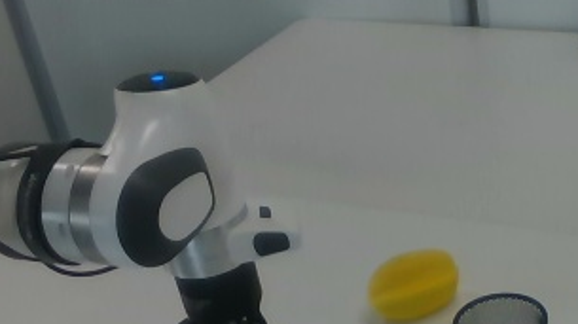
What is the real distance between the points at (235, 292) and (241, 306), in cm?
1.6
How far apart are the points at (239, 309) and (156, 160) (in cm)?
19.3
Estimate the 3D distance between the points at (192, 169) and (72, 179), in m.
0.094
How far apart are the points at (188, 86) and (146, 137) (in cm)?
6.2
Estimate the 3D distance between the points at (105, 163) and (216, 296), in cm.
18.4
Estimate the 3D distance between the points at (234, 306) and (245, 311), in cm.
1.4
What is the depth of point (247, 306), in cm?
107.1
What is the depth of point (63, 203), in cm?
91.2
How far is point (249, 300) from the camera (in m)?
1.071
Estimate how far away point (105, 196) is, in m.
0.898
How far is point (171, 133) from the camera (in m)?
0.946
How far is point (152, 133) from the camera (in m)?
0.934
